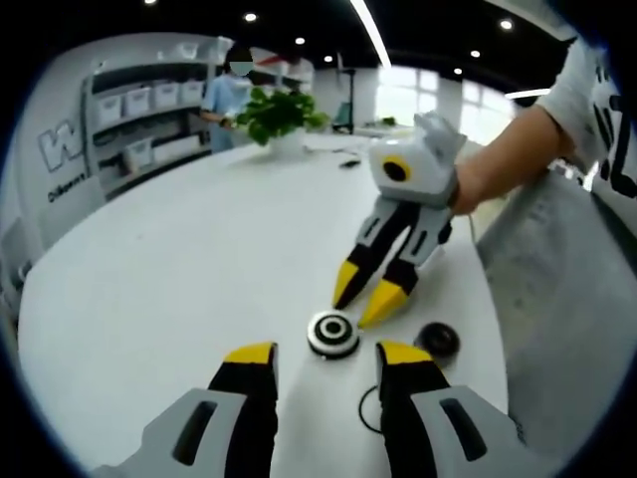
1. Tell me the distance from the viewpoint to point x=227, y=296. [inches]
8.2 inches
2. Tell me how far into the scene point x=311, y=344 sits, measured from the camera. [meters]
0.153 meters
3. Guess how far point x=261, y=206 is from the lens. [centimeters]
39.8 centimeters
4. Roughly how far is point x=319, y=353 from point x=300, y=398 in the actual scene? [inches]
1.6 inches
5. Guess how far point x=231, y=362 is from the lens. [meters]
0.079 meters
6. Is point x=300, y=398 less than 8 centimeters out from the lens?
No
